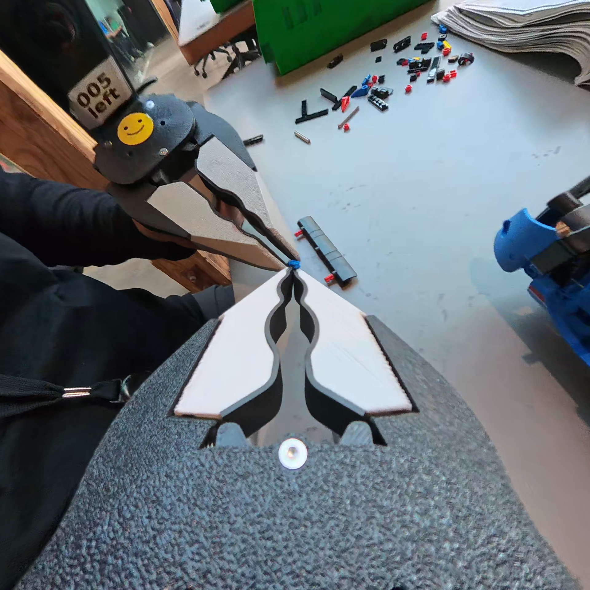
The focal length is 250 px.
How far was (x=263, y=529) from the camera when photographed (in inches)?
1.64

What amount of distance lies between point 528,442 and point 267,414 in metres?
0.134

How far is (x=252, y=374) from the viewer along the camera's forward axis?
7.3 cm

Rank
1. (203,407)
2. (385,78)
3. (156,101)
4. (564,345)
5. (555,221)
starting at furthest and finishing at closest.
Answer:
(385,78)
(156,101)
(564,345)
(555,221)
(203,407)

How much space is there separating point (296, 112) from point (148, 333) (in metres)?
0.365

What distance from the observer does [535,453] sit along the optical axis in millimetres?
117

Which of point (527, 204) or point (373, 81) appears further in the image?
point (373, 81)

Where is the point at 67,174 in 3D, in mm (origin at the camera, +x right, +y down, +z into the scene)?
(-645, -341, 701)

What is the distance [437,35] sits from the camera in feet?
1.079

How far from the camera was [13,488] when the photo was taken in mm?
145

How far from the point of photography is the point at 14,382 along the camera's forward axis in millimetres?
163

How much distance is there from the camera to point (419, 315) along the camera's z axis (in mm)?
166

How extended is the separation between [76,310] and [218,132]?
0.634ft

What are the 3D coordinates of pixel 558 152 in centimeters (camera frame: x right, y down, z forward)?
(19.8, -10.7, 18.6)

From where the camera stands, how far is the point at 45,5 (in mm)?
107

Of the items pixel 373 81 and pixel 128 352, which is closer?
pixel 128 352

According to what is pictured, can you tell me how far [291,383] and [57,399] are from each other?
164 millimetres

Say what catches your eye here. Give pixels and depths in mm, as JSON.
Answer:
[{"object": "green bin", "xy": [306, 29], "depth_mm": 400}]
